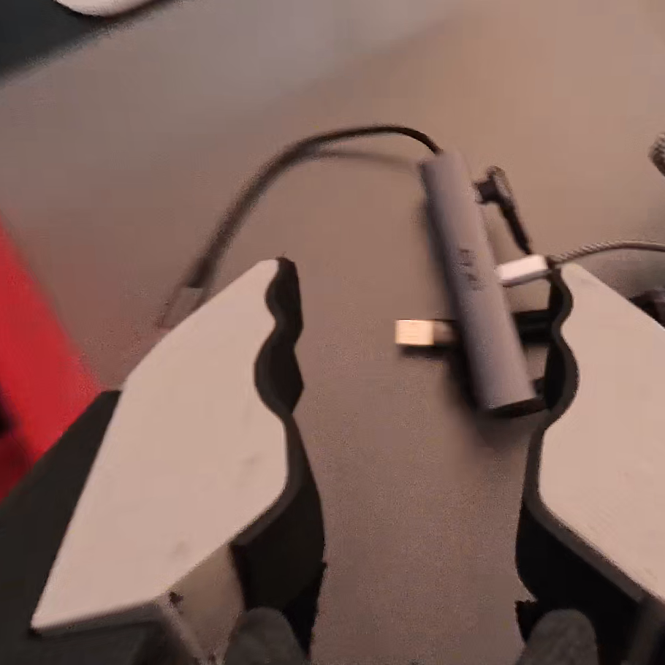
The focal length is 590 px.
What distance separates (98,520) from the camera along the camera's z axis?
0.254 ft

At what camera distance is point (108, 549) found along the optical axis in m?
0.074

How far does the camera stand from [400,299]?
10.42 inches

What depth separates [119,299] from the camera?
29.0 cm

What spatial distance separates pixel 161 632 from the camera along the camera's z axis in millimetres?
66

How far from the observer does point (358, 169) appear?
29.2 cm

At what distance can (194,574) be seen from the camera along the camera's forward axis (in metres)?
0.069

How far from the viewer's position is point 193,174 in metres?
0.307

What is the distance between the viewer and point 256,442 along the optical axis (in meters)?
0.085
